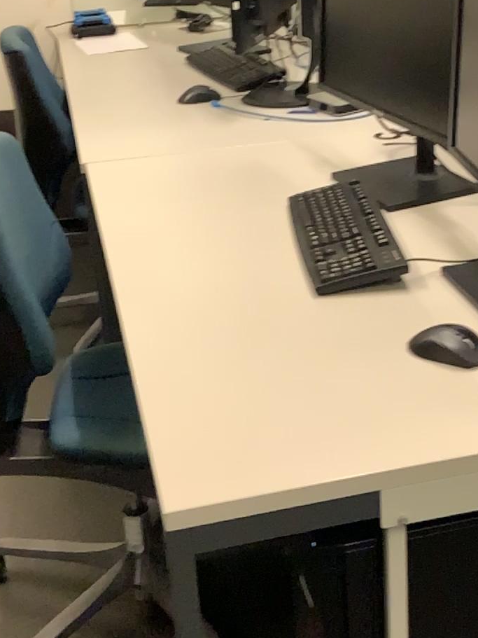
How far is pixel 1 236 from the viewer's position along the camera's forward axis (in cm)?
205

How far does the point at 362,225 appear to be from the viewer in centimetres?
201

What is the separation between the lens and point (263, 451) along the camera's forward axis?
56.0 inches

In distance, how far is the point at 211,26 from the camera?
12.5 feet

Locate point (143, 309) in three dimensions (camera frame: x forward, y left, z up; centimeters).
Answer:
(184, 16, 2)

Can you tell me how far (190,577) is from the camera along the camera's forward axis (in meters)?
1.40

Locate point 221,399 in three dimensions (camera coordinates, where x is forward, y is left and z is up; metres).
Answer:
(1.55, 0.02, -0.11)

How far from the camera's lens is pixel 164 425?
1513 millimetres

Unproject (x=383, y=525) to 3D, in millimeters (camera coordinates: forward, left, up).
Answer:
(1408, -181, -255)

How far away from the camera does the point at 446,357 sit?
1.57 m

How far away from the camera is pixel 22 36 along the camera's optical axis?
3391 millimetres

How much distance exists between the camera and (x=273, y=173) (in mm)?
2433
